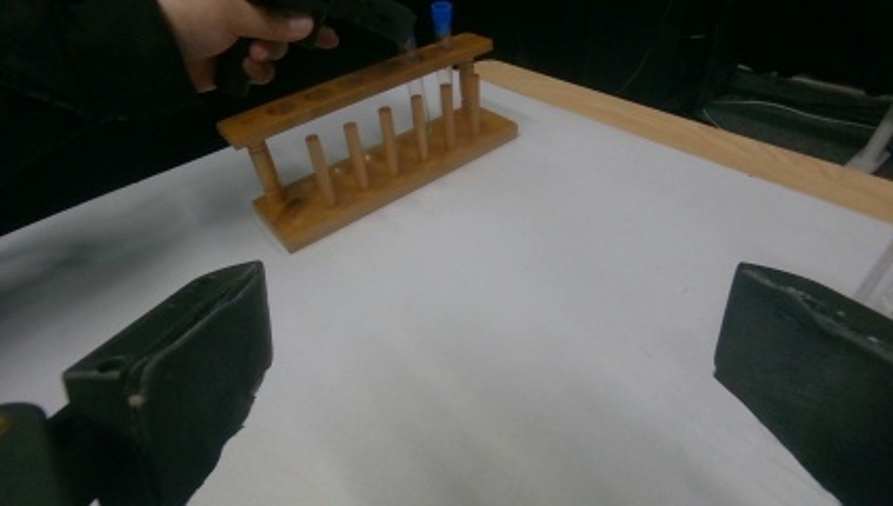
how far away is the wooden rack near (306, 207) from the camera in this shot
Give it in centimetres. 36.0 centimetres
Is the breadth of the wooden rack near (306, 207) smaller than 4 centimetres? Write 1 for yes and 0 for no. 0
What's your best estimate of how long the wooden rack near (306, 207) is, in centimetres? 20.7 centimetres
